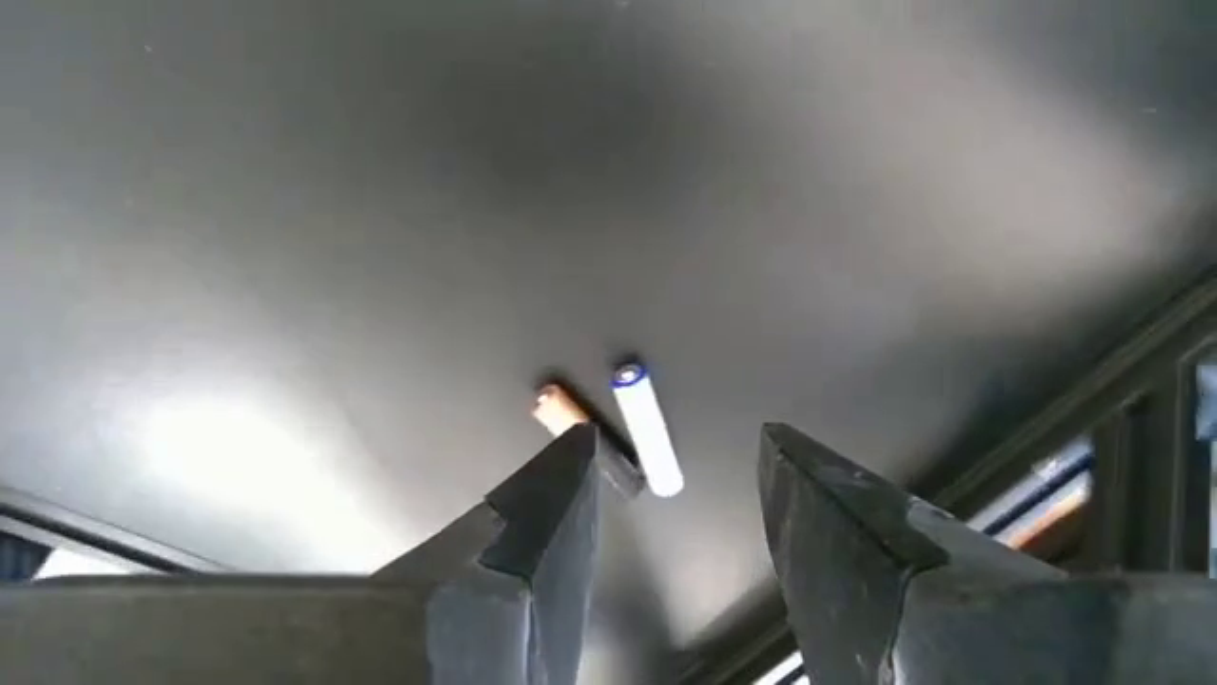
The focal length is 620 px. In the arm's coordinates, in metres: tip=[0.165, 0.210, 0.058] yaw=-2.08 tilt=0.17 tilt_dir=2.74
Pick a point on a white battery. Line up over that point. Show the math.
White battery: pixel (647, 429)
Going straight down, the gripper lands at: (646, 297)
Offset right in the image ~ 0.000 m
Offset up in the image ~ -0.035 m
Image right, in the arm's axes = (cos(yaw), sin(yaw)) = (cos(-2.08), sin(-2.08)) = (-0.487, -0.873)
Image up, in the arm's axes = (-sin(yaw), cos(yaw)) = (0.873, -0.487)
Move = offset right * image right + offset up * image up = 0.000 * (-0.487, -0.873) + (-0.035) * (0.873, -0.487) = (-0.031, 0.017) m
Target = tip + move = (0.165, 0.210) + (-0.031, 0.017) = (0.134, 0.227) m
Length of the move = sqrt((-0.031)**2 + 0.017**2) = 0.035 m
Lined up already (within 0.02 m)? 0.035 >= 0.02, so no
